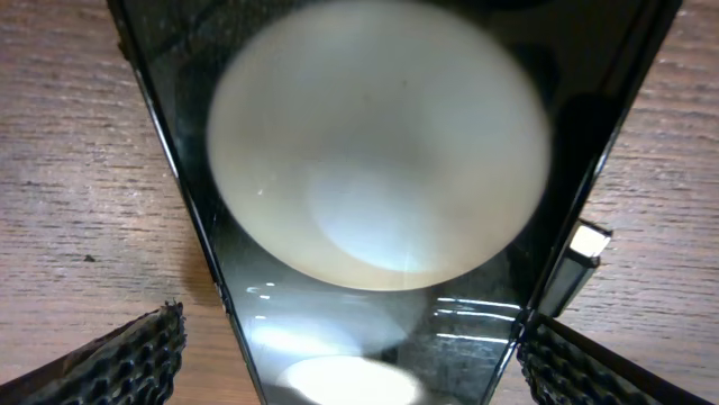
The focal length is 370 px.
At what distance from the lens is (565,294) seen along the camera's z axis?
92 mm

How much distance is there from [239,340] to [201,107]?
73mm

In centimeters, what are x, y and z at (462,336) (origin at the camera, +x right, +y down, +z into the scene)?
(2.9, 3.7, 10.2)

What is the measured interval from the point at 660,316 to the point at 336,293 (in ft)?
0.293

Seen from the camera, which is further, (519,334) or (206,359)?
(206,359)

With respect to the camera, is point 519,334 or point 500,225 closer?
point 500,225

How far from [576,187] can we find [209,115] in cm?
7.1

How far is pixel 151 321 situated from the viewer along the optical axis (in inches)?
3.22

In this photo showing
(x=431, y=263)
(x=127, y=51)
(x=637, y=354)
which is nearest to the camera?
(x=127, y=51)

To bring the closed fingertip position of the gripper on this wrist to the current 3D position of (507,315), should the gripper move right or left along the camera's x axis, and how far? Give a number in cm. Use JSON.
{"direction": "right", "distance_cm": 4.0}

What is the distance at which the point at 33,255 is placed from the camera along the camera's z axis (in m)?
0.094

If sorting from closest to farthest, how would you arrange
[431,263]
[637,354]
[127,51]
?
[127,51] → [431,263] → [637,354]

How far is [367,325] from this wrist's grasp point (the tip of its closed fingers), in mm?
5

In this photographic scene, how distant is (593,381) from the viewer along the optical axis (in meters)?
0.072

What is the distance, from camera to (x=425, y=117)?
6.2cm

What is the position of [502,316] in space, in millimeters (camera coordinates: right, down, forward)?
(38, 30, 96)

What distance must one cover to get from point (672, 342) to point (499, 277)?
0.219 ft

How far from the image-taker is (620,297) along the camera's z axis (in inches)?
3.74

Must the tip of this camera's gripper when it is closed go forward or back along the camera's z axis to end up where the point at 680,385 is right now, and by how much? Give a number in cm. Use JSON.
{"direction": "forward", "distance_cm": 2.6}

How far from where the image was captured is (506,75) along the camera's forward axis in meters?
0.058

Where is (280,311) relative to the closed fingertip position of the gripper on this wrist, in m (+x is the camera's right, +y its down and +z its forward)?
(-0.020, -0.005, 0.001)

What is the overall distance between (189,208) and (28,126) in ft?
0.110

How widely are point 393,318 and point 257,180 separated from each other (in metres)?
0.053

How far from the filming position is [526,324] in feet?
0.321

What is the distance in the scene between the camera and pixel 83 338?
0.117m

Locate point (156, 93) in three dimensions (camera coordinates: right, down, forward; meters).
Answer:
(-0.036, -0.019, 0.063)

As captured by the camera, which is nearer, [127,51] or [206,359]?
[127,51]
